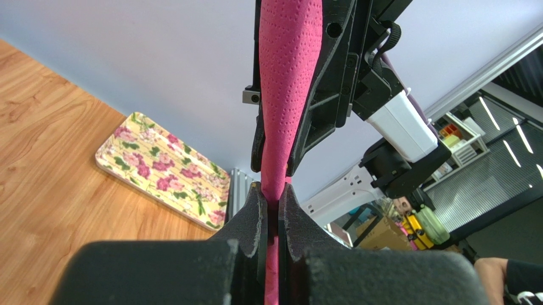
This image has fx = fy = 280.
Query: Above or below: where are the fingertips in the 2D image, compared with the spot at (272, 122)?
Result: below
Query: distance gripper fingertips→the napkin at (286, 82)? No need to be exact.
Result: 0.07 meters
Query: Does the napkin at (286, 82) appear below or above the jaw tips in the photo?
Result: above
